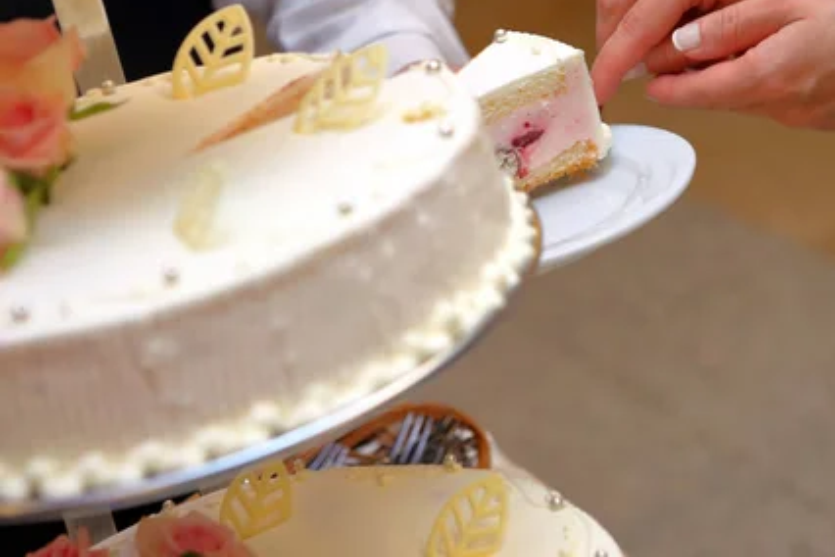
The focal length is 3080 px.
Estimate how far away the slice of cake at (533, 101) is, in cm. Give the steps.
Edges: (500, 30), (571, 176)
Actual span ≈ 7.4 cm
Span in pixels = √((571 − 500)² + (176 − 30)²) = 162 px
Depth = focal length × actual span ÷ span in pixels = 3080 × 7.4 ÷ 162 = 140.7 cm
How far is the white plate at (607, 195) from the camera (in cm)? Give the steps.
Edges: (539, 270), (683, 137)
Actual span ≈ 8.3 cm
Span in pixels = √((683 − 539)² + (270 − 137)²) = 196 px
Depth = focal length × actual span ÷ span in pixels = 3080 × 8.3 ÷ 196 = 130.4 cm
